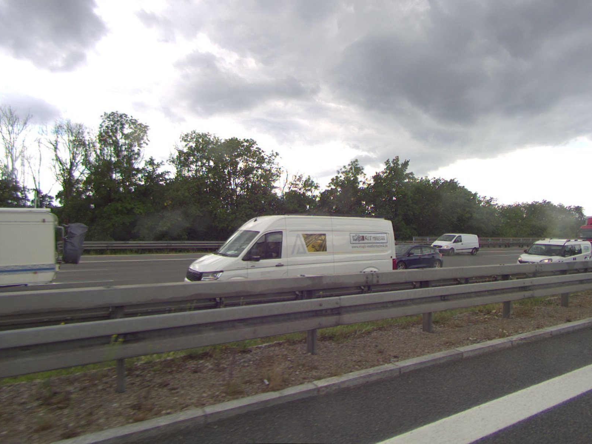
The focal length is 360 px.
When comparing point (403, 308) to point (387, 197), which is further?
point (387, 197)

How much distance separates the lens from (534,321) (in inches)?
219

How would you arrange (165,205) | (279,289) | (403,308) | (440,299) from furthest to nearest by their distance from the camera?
(165,205)
(440,299)
(403,308)
(279,289)

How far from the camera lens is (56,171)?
50.1 m

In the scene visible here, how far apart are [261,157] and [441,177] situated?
103 feet

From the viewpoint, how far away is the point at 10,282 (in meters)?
10.1

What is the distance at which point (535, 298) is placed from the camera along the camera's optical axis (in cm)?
755

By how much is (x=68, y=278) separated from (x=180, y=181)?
137ft

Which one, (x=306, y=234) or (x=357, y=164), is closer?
(x=306, y=234)

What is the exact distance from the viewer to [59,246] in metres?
10.7

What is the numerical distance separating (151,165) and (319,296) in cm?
5895

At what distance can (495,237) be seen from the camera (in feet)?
161

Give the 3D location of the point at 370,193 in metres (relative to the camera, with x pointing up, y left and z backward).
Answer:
(3.91, -10.73, -52.78)

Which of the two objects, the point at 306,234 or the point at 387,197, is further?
the point at 387,197

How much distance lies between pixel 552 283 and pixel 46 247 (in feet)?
41.1

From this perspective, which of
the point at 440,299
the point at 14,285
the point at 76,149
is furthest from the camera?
the point at 76,149

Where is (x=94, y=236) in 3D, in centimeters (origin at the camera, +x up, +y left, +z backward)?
(-46, 640, -1142)

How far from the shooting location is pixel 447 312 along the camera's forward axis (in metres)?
6.31

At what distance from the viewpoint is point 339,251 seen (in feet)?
36.2

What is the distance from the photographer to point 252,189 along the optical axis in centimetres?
5837

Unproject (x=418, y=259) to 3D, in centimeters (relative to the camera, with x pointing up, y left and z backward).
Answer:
(-186, -634, -1899)

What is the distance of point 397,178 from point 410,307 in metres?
49.7

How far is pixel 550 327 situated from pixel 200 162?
53412mm
